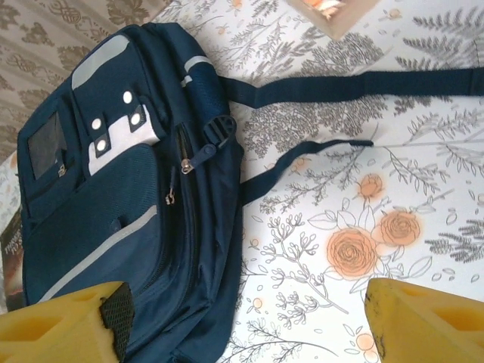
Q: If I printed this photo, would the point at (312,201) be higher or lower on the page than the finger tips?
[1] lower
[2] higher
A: [2]
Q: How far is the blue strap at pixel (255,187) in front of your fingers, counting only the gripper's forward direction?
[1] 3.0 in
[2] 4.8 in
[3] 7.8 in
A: [3]
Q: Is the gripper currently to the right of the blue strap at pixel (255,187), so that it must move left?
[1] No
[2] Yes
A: [1]
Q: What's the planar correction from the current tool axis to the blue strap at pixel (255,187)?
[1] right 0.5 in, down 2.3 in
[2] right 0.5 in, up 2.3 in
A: [1]
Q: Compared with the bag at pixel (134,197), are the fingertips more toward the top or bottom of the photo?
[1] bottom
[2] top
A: [1]
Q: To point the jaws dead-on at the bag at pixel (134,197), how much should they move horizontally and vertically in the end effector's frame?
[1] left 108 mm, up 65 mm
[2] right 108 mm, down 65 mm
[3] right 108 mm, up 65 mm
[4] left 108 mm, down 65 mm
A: [4]
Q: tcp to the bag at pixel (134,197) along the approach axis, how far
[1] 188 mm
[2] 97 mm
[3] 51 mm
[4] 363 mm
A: [1]
